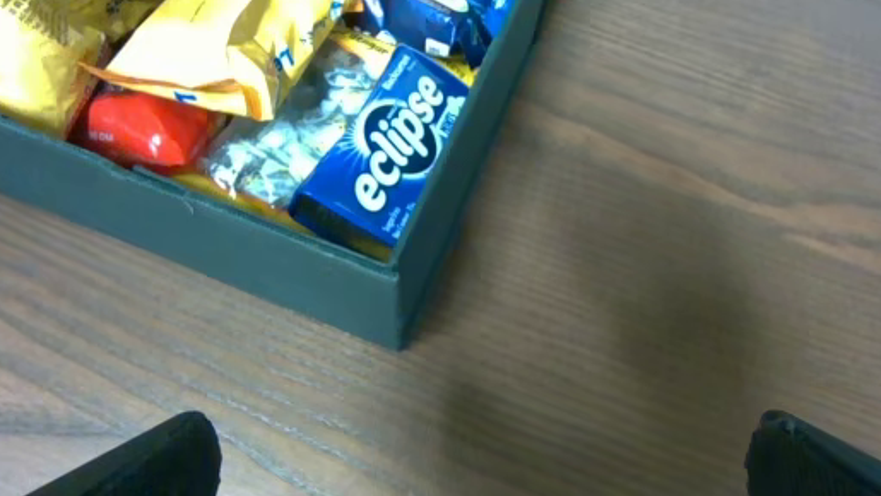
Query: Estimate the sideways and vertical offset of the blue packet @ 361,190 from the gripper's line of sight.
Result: left: 0.036 metres / up: 0.018 metres
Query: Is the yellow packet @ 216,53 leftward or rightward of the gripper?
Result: left
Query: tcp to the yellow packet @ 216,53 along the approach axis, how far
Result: 0.109 metres
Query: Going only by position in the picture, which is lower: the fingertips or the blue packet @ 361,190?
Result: the fingertips
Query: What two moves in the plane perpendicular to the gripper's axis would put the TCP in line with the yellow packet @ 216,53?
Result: left: 0.081 metres / up: 0.057 metres
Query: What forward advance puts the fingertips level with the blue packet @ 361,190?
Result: 0.092 metres
